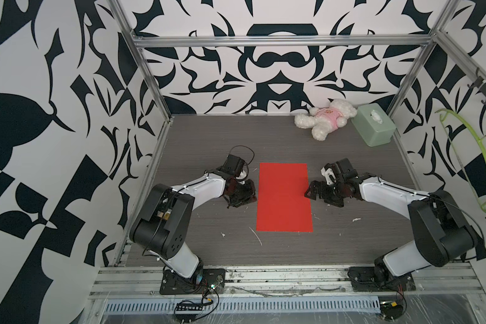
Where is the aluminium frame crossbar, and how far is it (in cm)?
(419, 40), 94.5 cm
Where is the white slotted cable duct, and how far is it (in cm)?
(251, 305), 71.7 cm
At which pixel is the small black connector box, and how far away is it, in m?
(389, 308), 0.730 m
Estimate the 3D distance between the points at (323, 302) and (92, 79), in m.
1.008
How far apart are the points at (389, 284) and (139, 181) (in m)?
1.013
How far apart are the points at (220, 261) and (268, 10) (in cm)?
91.0
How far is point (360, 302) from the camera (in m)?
0.723
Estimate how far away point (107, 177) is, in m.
0.824
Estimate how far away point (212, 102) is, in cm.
120.6
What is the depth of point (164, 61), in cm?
101.7
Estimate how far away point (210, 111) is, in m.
1.245
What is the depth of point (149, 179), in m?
1.027
